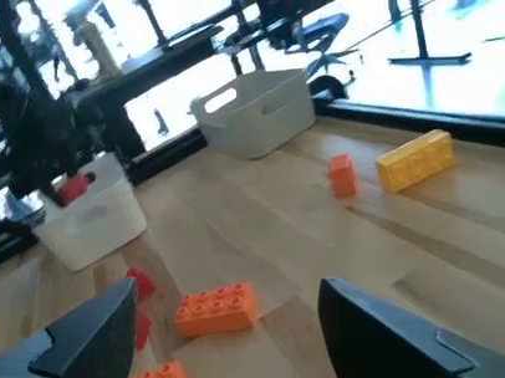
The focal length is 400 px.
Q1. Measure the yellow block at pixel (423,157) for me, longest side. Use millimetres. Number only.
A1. 70

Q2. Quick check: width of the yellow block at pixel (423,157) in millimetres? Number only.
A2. 37

